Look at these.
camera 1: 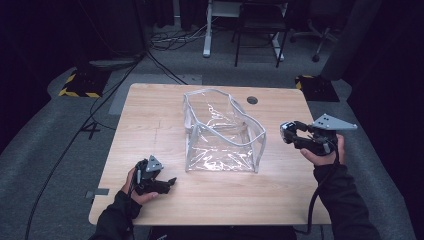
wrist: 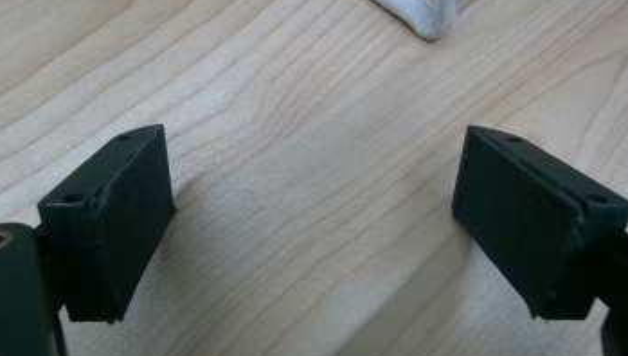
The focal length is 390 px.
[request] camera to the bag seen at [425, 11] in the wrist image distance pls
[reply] approx. 13.4cm
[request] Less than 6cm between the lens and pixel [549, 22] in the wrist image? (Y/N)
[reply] N
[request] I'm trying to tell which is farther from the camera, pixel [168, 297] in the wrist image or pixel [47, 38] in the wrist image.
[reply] pixel [47, 38] in the wrist image
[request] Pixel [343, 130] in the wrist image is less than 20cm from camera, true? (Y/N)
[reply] Y
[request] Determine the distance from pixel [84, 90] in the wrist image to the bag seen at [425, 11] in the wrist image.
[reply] approx. 11.5cm
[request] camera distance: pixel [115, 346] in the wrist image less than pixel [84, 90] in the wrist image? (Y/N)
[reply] Y
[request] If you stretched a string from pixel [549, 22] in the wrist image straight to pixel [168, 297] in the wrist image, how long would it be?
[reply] approx. 15.2cm
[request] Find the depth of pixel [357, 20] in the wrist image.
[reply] approx. 13.3cm
